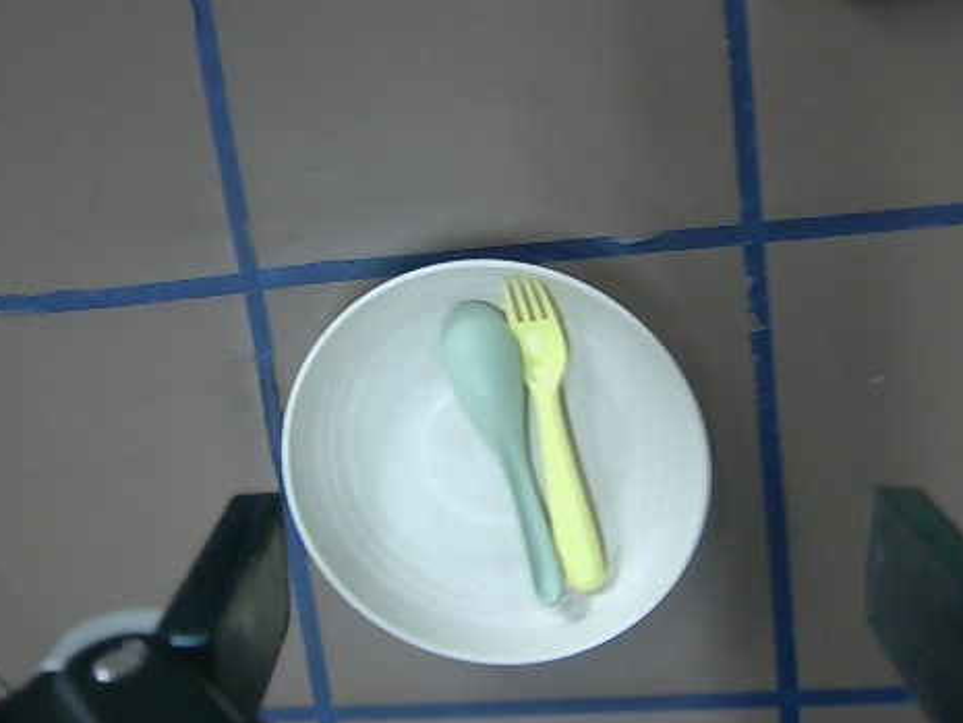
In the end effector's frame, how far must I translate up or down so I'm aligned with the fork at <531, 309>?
0.038 m down.

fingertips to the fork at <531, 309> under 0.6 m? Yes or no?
Yes.

